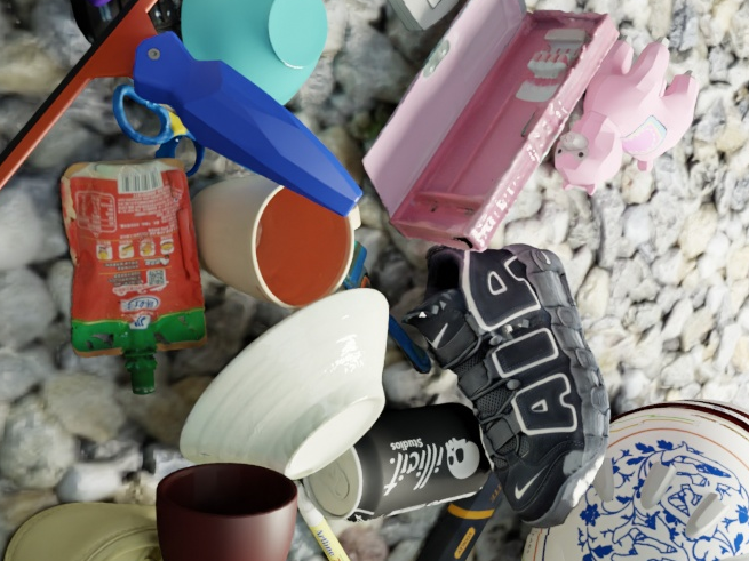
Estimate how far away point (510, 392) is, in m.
0.773
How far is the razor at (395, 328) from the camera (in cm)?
84.3
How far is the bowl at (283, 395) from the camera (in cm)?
72.0
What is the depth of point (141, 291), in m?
0.656
